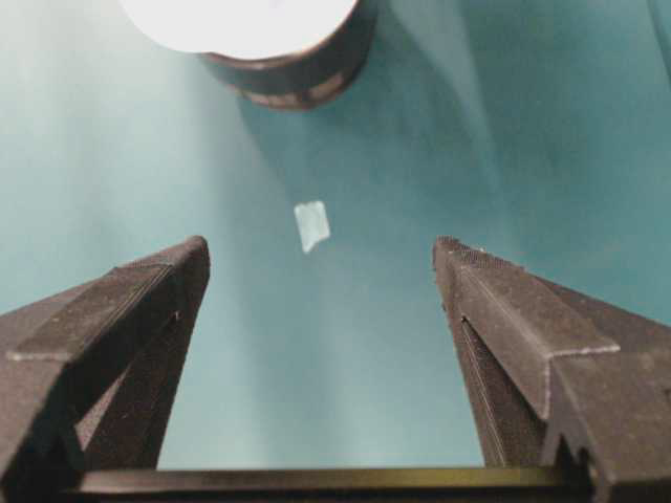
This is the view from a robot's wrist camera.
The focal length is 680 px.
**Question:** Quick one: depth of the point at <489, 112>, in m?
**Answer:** 0.280 m.

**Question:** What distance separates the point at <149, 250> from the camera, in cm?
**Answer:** 28.4 cm.

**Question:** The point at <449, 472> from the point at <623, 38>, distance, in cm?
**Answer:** 25.5 cm.

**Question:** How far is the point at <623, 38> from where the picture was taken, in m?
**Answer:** 0.279 m.

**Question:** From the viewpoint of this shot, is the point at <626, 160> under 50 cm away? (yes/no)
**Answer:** Yes.

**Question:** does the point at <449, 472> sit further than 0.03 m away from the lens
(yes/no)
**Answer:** Yes.

